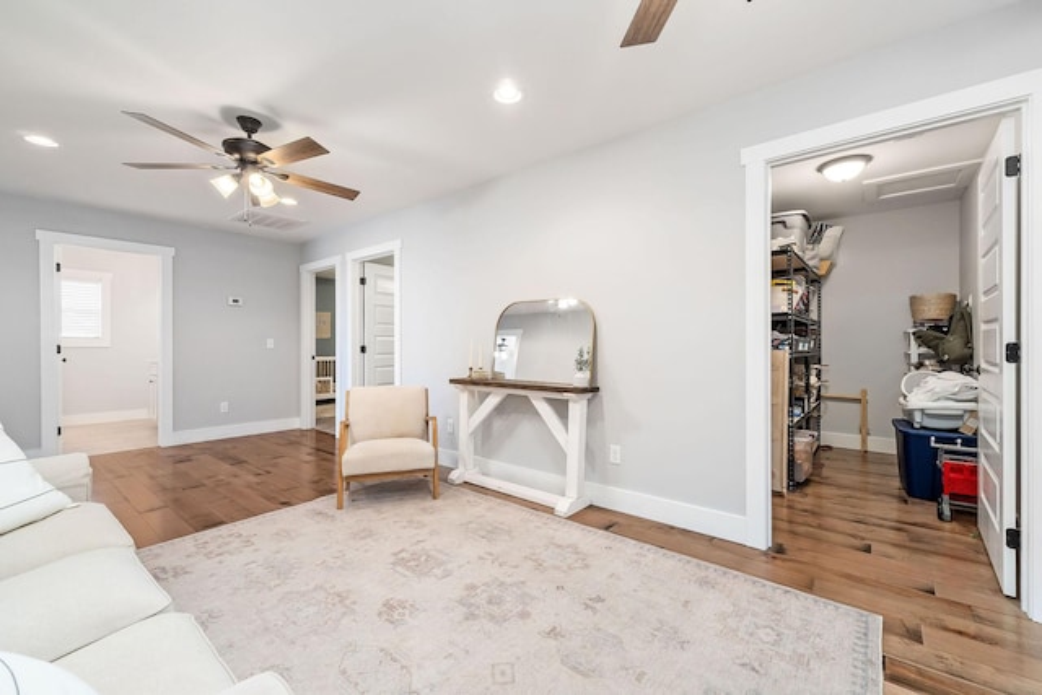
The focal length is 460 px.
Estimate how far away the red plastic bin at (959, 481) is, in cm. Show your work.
Edge pixels: (959, 459), (959, 497)
Actual span ≈ 23.9 cm
Span in the image = 497 - 459 = 38 px
Depth = focal length × actual span / span in the image = 460 × 23.9 / 38 = 289.3 cm
